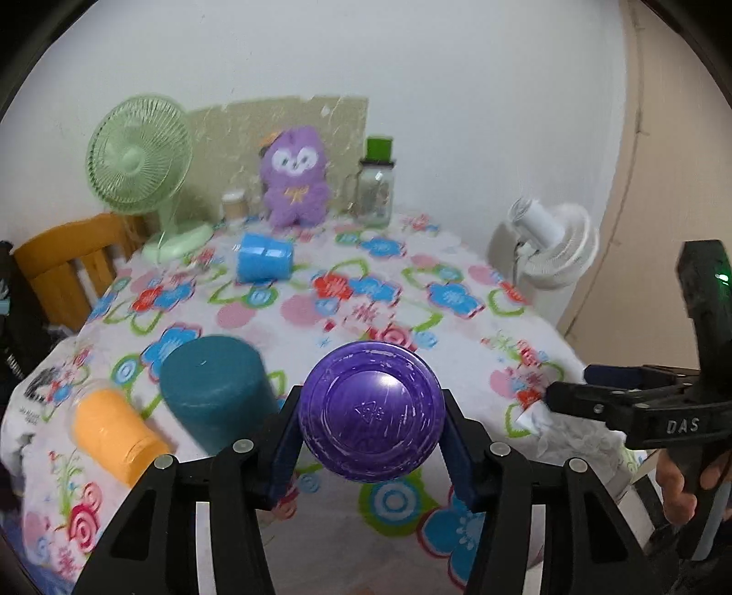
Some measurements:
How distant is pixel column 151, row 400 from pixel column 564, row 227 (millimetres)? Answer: 938 mm
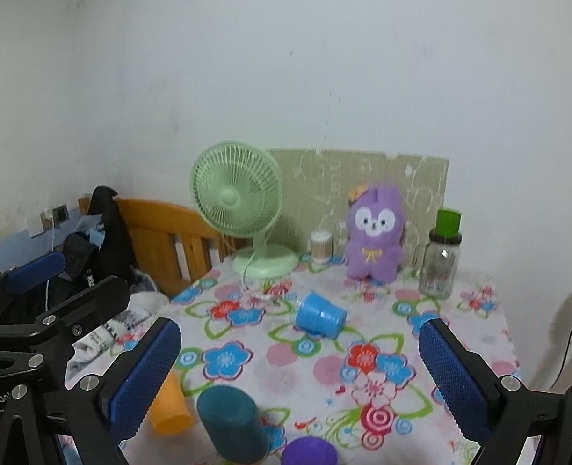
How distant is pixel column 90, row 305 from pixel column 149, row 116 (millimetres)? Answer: 957 mm
